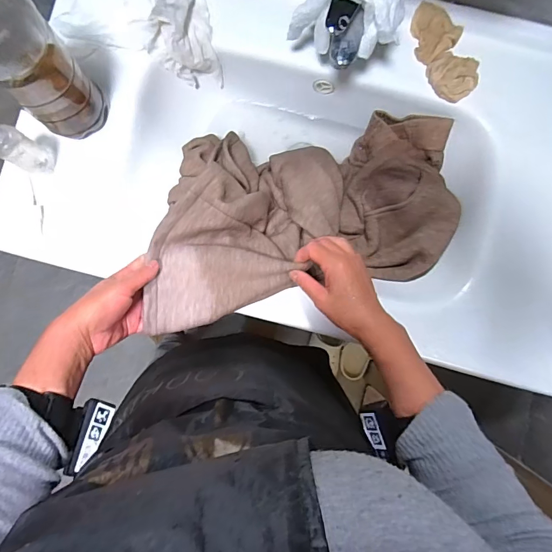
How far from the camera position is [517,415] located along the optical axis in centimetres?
64.5

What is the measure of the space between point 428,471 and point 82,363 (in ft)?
1.15

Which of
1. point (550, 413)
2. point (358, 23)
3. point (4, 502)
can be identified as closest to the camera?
point (4, 502)

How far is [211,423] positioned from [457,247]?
0.42 metres

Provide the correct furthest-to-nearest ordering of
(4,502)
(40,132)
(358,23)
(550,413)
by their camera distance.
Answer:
(550,413) > (40,132) > (358,23) > (4,502)

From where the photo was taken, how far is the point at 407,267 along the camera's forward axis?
596 millimetres

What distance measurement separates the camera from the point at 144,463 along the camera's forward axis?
263 millimetres

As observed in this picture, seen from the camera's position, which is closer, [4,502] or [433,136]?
[4,502]

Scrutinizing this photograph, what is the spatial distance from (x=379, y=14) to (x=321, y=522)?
44.6 cm

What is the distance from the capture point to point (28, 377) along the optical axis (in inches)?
14.51

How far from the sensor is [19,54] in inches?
13.45

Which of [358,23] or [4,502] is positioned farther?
[358,23]

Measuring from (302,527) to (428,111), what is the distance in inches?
22.77

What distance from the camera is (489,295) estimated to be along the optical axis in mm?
559

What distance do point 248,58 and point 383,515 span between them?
1.956 ft

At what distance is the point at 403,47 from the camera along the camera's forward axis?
0.55 metres

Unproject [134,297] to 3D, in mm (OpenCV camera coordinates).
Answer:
(-172, 25, 485)

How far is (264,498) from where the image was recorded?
20.0 centimetres

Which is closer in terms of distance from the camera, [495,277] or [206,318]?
[206,318]

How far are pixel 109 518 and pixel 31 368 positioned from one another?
0.781 ft

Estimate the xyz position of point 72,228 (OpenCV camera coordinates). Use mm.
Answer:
(-279, -66, 536)

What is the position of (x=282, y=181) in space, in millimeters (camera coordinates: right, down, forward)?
(8, -138, 586)

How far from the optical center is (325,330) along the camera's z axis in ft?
1.76
